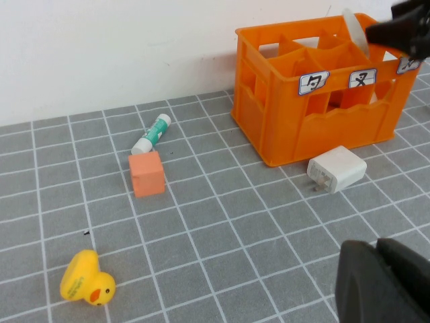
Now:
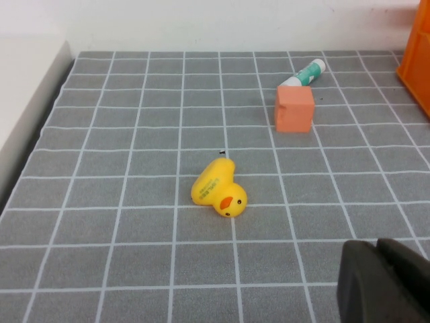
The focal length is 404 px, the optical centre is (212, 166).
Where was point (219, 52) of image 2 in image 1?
[68, 117]
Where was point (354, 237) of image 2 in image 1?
[212, 292]
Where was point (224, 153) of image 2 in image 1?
[89, 233]
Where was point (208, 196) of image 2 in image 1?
[77, 294]
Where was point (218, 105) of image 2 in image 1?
[76, 179]
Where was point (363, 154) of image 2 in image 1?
[212, 205]
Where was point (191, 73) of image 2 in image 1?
[42, 146]
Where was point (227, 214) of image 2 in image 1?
[98, 304]
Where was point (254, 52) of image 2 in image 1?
[103, 111]
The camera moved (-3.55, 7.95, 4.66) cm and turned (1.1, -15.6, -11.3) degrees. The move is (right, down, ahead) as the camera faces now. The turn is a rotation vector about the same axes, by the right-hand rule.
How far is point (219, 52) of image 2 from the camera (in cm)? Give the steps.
In image 1: (68, 117)
Lens distortion: small
With the camera's turn undone = (68, 117) rotated by (-1.1, 15.6, 11.3) degrees = (194, 112)
Shift in y = 112 - 52 = 60 px
Pixels from centre = 112 - 166 = -54 px
Depth = (focal length * move down - pixels from centre * move ahead) / shift = (404 * 7.95 - (-54) * 4.66) / 60 = (3211.8 - (-251.64)) / 60 = 3463.44 / 60 = 57.7 cm
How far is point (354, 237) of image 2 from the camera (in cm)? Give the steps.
In image 1: (212, 292)
Lens distortion: small
With the camera's turn undone = (212, 292) rotated by (-1.1, 15.6, 11.3) degrees = (297, 313)
Shift in y = 313 - 237 = 76 px
Pixels from centre = 313 - 166 = 147 px
Depth = (focal length * move down - pixels from centre * move ahead) / shift = (404 * 7.95 - 147 * 4.66) / 76 = (3211.8 - 685.02) / 76 = 2526.78 / 76 = 33.2 cm
